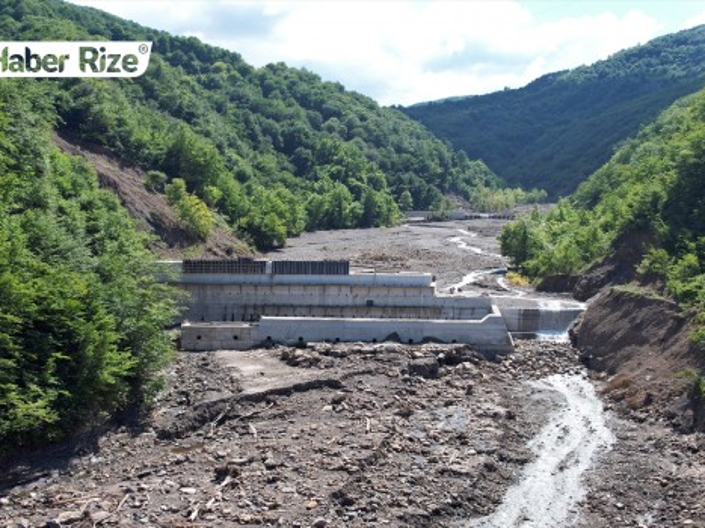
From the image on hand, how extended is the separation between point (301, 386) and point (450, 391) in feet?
25.8

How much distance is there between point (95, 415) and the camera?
3180cm

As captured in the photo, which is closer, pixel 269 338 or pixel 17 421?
pixel 17 421

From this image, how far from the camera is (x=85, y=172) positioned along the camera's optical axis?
62904mm

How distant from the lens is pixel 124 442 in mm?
30774

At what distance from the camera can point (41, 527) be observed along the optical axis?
23390mm

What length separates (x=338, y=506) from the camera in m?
24.7

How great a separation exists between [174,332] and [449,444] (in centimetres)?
2237

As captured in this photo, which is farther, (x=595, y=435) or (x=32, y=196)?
(x=32, y=196)

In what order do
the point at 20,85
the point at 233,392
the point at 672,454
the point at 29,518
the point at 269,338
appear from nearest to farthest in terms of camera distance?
the point at 29,518, the point at 672,454, the point at 233,392, the point at 269,338, the point at 20,85

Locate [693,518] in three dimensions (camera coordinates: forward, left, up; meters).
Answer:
(24.70, -11.58, -8.64)

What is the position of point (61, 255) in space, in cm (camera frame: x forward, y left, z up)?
(3559, 1390, 39)

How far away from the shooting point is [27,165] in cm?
4453

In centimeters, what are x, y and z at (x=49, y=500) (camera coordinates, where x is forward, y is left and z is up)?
(2528, 1028, -801)

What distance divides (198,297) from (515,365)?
74.8ft

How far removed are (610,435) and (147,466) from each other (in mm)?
20411

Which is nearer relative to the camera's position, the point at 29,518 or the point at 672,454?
the point at 29,518

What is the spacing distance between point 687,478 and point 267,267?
3303 cm

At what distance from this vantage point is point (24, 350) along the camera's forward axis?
93.1 feet

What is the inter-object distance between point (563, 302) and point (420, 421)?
25.0m

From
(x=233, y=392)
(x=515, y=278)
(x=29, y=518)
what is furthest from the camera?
(x=515, y=278)

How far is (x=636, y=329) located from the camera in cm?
4348

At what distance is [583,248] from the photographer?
64.3 meters
